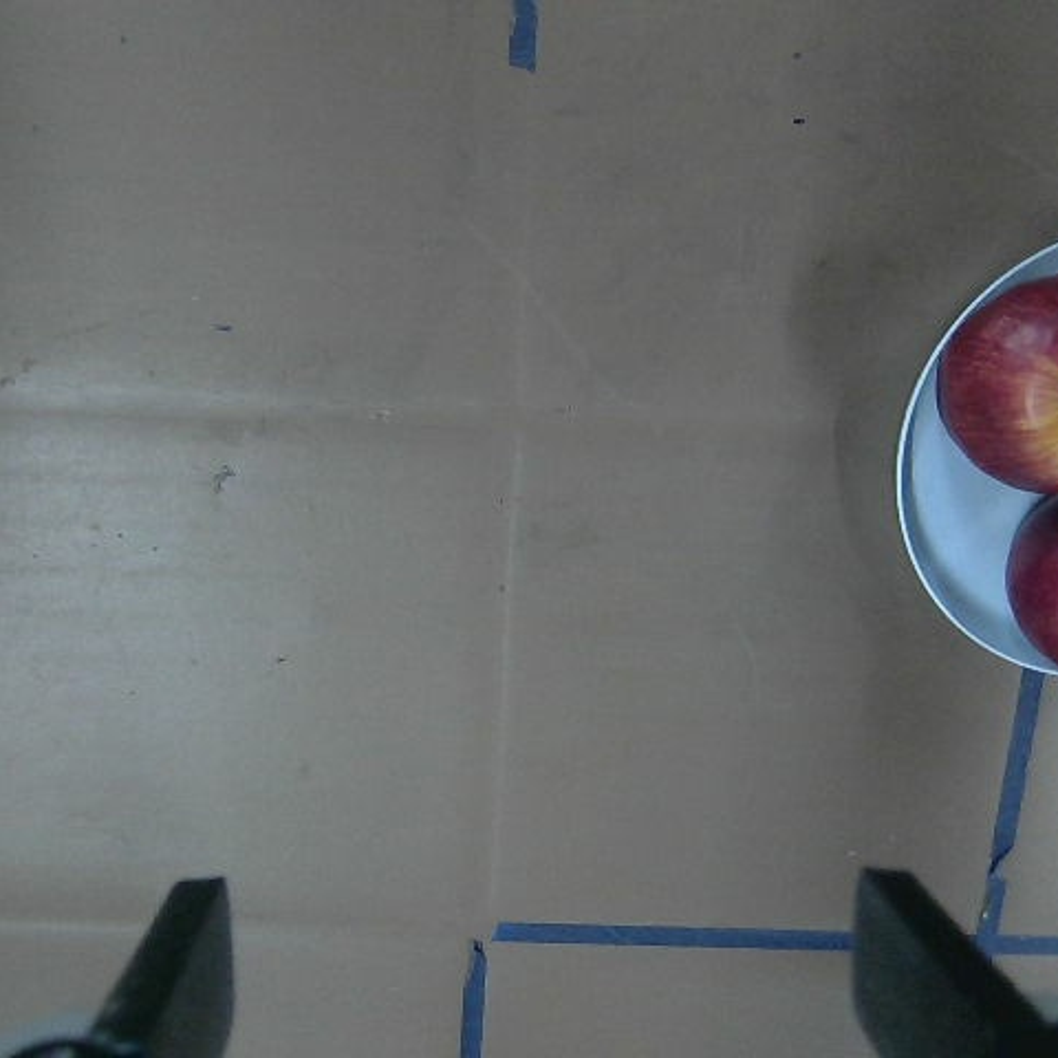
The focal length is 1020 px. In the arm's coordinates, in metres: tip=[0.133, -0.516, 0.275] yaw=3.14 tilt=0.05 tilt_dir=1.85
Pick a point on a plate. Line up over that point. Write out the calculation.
Plate: pixel (957, 516)
Going straight down, the gripper lands at: (484, 568)
Offset right in the image ≈ 0.196 m
Offset up in the image ≈ 0.017 m
Image right, in the arm's axes = (cos(yaw), sin(yaw)) = (cos(3.14), sin(3.14)) = (-1.000, 0.002)
Image up, in the arm's axes = (-sin(yaw), cos(yaw)) = (-0.002, -1.000)
Move = offset right × image right + offset up × image up = 0.196 × (-1.000, 0.002) + 0.017 × (-0.002, -1.000) = (-0.196, -0.017) m
Goal = tip + move = (0.133, -0.516) + (-0.196, -0.017) = (-0.063, -0.533) m
Distance to move = √((-0.196)² + (-0.017)²) = 0.197 m
Lined up before the move (within 0.02 m)? 0.197 ≥ 0.02, so no
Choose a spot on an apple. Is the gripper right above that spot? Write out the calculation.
Apple: pixel (1052, 373)
Going straight down, the gripper lands at: (484, 568)
Offset right in the image ≈ 0.194 m
Offset up in the image ≈ 0.076 m
Image right, in the arm's axes = (cos(yaw), sin(yaw)) = (cos(3.14), sin(3.14)) = (-1.000, 0.002)
Image up, in the arm's axes = (-sin(yaw), cos(yaw)) = (-0.002, -1.000)
Move = offset right × image right + offset up × image up = 0.194 × (-1.000, 0.002) + 0.076 × (-0.002, -1.000) = (-0.194, -0.076) m
Goal = tip + move = (0.133, -0.516) + (-0.194, -0.076) = (-0.061, -0.592) m
Distance to move = √((-0.194)² + (-0.076)²) = 0.208 m
Lined up (within 0.02 m)? 0.208 ≥ 0.02, so no
